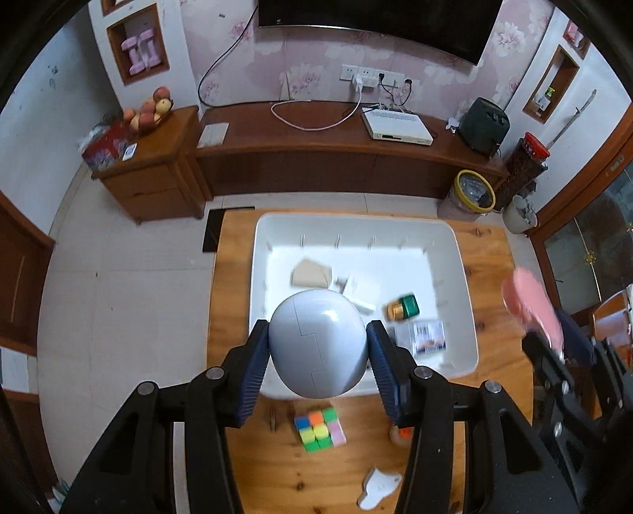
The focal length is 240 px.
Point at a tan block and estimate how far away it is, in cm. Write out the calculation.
Pixel: (311, 274)
Edges: (291, 272), (331, 274)
Size in the image = √((331 - 291)² + (274 - 272)²) = 40 px
Real size ≈ 6.1 cm
Depth = focal length · real size / size in the image = 240 · 6.1 / 40 = 36.6 cm
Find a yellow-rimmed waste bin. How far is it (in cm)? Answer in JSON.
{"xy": [473, 194], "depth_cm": 104.8}
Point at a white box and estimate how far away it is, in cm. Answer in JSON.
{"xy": [360, 291], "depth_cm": 36.1}
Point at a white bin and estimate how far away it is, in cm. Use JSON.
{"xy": [463, 277], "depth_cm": 32.2}
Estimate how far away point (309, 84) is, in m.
0.985
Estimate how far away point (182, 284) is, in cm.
102.1
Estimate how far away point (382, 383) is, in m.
0.085
